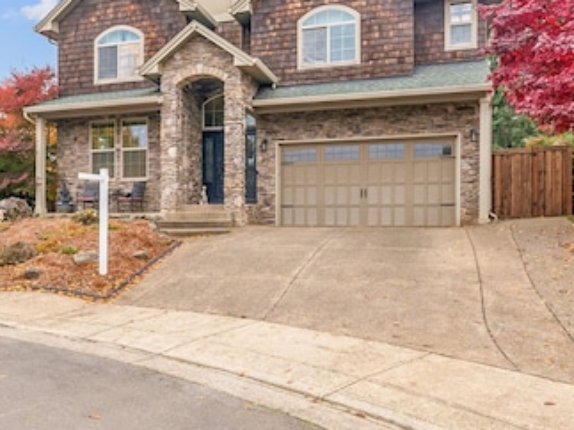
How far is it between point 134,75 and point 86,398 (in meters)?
13.4

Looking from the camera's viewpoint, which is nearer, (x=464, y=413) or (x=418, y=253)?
(x=464, y=413)

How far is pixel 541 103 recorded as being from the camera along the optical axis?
32.6 ft

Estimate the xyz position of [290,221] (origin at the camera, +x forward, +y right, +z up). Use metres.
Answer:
(15.23, 0.03, -0.15)

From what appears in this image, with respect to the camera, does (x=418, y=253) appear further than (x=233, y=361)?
Yes

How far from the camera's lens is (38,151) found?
16028 mm

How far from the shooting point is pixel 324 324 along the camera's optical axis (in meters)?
7.09

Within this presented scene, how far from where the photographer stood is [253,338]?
6528 mm

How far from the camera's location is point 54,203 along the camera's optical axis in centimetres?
1713

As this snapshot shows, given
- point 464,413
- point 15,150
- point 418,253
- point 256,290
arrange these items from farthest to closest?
1. point 15,150
2. point 418,253
3. point 256,290
4. point 464,413

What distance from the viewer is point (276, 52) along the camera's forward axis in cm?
1580

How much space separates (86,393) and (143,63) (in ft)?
43.6

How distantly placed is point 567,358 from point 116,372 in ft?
14.2

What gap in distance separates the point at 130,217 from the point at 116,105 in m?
3.17

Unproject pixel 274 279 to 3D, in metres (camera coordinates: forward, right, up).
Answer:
(9.03, -0.23, -1.02)

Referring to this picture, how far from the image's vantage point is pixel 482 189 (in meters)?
14.1

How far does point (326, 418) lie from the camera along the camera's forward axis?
4330 millimetres

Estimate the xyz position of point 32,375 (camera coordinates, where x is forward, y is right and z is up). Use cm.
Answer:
(505, -237, -149)

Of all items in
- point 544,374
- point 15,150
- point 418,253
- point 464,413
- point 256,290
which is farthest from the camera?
point 15,150

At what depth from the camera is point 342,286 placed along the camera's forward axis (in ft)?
28.0

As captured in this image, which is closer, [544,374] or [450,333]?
[544,374]

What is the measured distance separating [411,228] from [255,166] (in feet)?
14.6

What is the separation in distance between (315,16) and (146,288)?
32.1 ft
